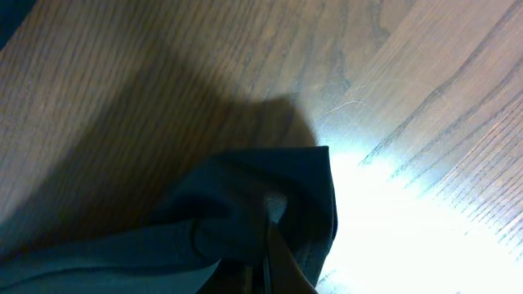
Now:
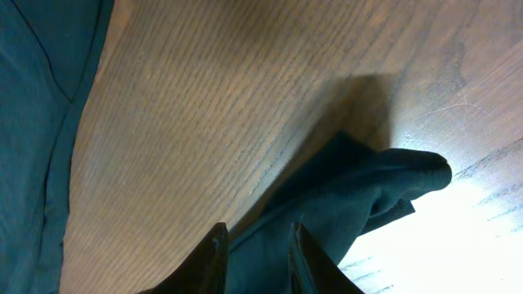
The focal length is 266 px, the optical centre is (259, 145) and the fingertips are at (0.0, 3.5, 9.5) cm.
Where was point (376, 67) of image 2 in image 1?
[275, 76]
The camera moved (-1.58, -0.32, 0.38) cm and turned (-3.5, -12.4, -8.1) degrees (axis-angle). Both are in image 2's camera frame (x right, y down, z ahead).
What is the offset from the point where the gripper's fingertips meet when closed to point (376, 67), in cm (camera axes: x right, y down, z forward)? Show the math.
Match in image 1: (275, 76)
Lens distortion: small
Without the rotation = (275, 76) rotated by (3.5, 12.4, 8.1) degrees = (347, 62)
Shift in x = 347 - 376 = -29 px
Pixels from centre = 347 - 259 = 88 px
Depth = (focal length * move right - pixels from centre * move ahead) / shift = (266 * (-1.58) - 88 * 0.38) / (-29) = (-420.28 - 33.44) / (-29) = -453.72 / (-29) = 15.6 cm
Right of the camera = (x - centre x) * depth / focal length = (376 - 259) * 15.6 / 266 = 6.9 cm
Down from the camera = (y - centre y) * depth / focal length = (67 - 145) * 15.6 / 266 = -4.6 cm
From the fingertips = (right, down, depth) - fingertips = (6.9, -4.6, 15.6) - (0.0, 3.5, 9.5) = (6.9, -8.1, 6.1) cm
Between the fingers? no
